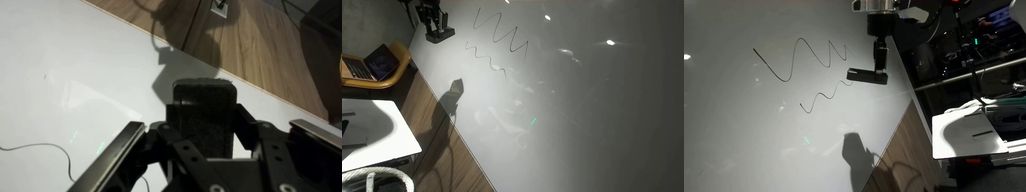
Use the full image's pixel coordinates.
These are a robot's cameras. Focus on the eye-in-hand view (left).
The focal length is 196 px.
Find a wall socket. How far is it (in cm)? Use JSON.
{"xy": [222, 14], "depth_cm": 90.2}
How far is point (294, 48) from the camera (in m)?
0.980
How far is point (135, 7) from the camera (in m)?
0.667
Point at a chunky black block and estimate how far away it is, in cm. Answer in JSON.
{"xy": [206, 117], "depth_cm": 15.6}
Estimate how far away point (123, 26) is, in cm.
59.2
